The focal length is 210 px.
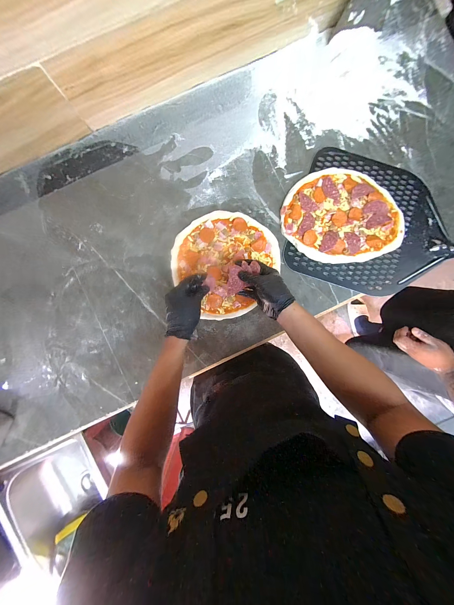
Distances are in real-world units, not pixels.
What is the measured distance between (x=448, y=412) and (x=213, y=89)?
1.177 meters

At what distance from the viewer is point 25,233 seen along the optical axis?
56.5 centimetres

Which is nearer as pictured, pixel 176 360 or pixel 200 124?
pixel 176 360

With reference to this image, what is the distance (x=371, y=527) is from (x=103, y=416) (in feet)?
1.936

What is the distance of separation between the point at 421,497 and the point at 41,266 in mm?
890

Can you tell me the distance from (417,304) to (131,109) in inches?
45.72

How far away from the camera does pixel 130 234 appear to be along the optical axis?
556mm

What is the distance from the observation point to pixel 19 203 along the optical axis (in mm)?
561

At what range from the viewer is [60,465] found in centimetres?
73.6

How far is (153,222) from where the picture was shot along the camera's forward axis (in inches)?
21.82

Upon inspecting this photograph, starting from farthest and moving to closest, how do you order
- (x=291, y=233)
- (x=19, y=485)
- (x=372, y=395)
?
(x=19, y=485), (x=291, y=233), (x=372, y=395)

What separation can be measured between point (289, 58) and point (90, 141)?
586mm

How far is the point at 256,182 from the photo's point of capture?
21.86 inches

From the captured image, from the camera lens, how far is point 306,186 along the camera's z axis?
0.545 metres

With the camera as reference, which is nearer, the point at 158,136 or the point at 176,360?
the point at 176,360

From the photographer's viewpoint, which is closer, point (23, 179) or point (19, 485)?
point (23, 179)

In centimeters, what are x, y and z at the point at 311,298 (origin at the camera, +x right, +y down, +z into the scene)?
(22.7, -1.2, 55.7)

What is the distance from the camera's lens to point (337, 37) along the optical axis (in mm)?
545

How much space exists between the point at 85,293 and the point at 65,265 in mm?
95

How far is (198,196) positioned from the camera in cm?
55.7

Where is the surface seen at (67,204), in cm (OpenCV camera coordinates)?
(-43.2, -26.6, 55.8)

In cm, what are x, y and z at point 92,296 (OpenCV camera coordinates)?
(-35.9, -1.7, 55.1)

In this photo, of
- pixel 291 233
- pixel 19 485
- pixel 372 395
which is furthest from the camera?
pixel 19 485
